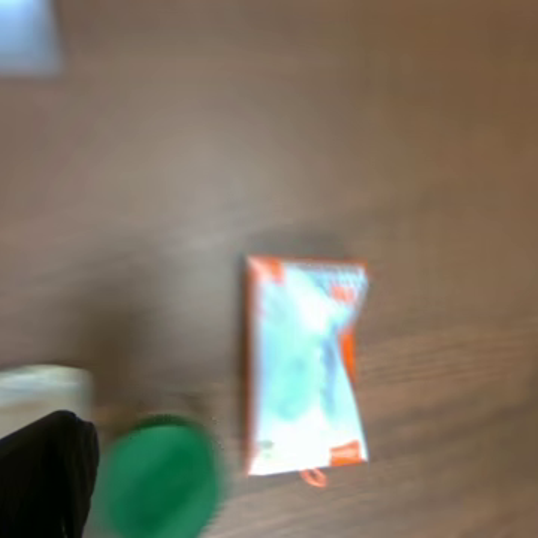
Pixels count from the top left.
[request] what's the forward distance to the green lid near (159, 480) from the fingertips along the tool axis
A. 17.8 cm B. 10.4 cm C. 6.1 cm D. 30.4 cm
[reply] B
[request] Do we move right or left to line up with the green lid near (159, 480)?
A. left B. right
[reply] A
